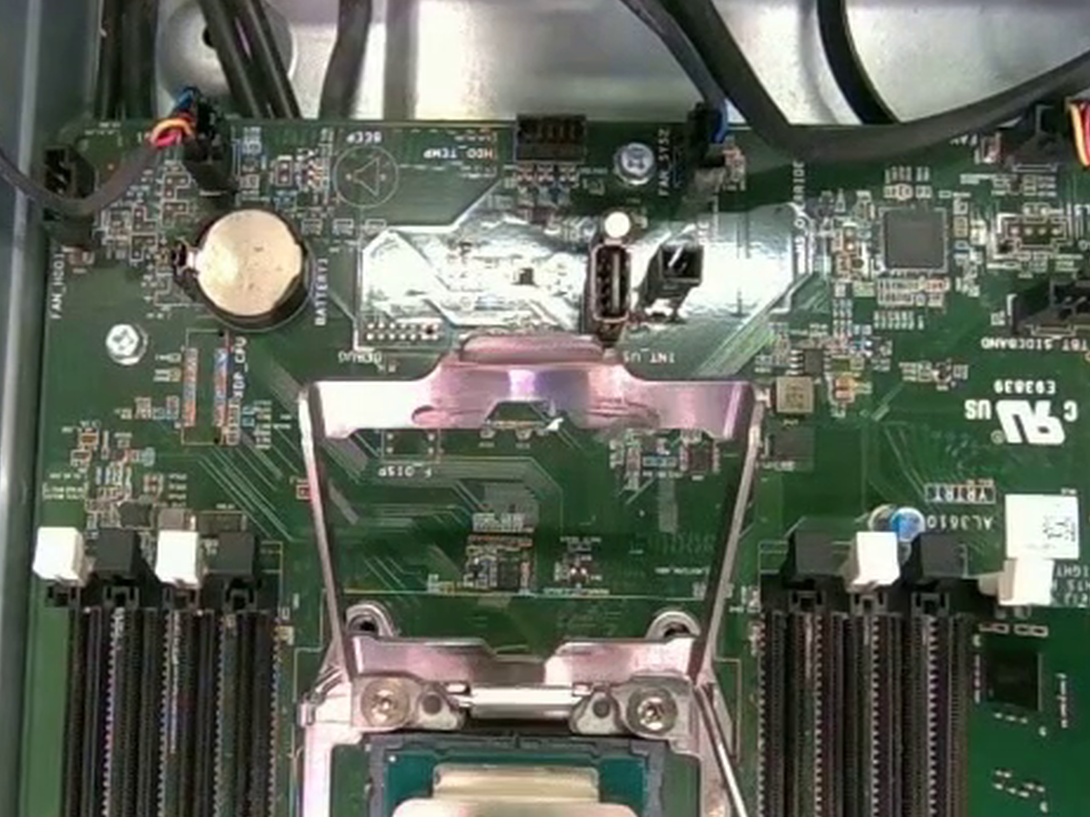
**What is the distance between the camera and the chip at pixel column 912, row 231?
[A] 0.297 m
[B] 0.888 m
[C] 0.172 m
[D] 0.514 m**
C

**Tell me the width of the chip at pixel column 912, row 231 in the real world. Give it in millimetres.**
11 mm

